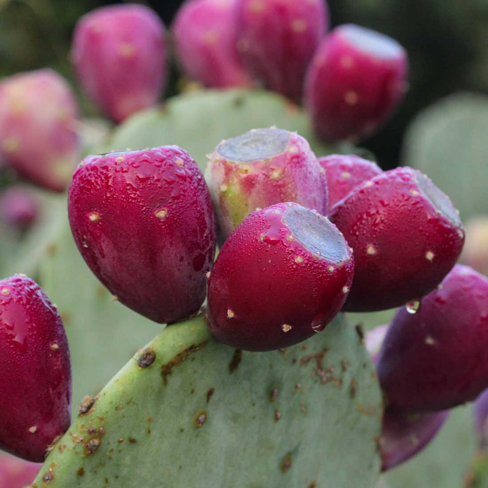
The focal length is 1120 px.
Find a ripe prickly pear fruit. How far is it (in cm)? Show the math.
Position in the image: (145, 228)
Endpoints: (115, 153), (182, 317)
Span in pixels = sqrt((182 - 115)^2 + (317 - 153)^2) = 177 px
True span: about 6.6 cm
Depth = focal length * true span / span in pixels = 1120 * 6.6 / 177 = 41.8 cm
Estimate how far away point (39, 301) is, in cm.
43.2
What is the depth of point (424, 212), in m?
0.432
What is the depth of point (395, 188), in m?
0.439
